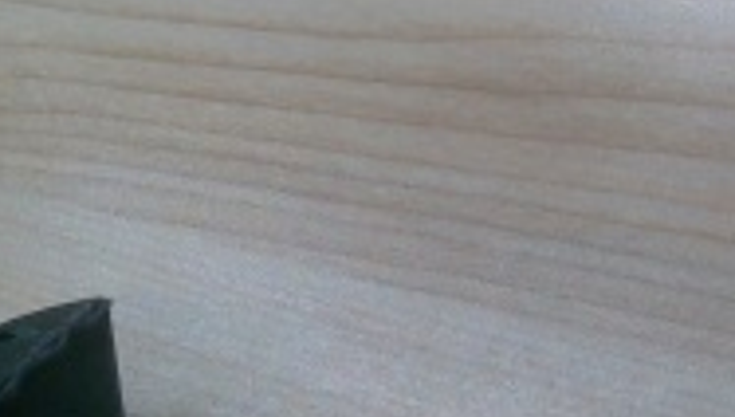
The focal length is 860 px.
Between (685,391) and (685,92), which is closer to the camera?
(685,391)

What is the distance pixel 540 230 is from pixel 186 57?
0.058 metres

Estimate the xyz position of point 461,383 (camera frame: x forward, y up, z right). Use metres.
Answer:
(0.101, -0.021, 0.011)

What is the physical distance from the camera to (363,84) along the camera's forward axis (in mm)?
125

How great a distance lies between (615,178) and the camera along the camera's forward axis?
4.45 inches

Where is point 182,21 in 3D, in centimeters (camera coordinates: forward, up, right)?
(13.4, 2.8, -2.7)

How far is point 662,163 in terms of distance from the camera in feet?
0.373

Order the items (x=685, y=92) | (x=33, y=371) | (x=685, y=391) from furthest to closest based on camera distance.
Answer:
(x=685, y=92) → (x=685, y=391) → (x=33, y=371)

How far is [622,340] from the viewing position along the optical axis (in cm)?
10.1

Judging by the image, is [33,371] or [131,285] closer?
[33,371]

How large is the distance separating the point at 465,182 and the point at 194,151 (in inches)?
1.48

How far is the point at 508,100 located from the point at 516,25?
14 millimetres

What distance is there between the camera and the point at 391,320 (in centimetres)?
10.6

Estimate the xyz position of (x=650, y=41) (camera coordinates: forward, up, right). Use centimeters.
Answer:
(12.4, 2.5, 4.2)

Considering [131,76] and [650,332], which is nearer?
[650,332]

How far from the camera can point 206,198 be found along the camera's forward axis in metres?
0.118

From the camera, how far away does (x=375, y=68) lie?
0.415 feet

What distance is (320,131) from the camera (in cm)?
12.2

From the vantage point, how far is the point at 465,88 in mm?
123

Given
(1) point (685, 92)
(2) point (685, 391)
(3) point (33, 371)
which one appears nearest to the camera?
(3) point (33, 371)

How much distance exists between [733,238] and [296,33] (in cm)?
6.9

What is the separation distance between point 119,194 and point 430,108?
4.4 centimetres
